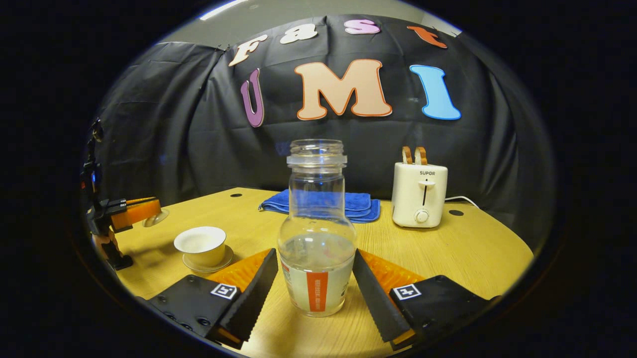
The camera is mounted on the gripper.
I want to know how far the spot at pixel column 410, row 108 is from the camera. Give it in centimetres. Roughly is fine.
47 cm
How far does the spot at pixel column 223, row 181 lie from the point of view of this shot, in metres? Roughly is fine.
0.85 m
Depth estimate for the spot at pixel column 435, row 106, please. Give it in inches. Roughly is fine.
17 in
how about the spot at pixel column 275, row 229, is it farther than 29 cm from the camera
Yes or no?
yes
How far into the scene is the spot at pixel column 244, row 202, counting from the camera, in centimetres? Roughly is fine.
59 cm
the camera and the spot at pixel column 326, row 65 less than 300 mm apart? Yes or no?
no
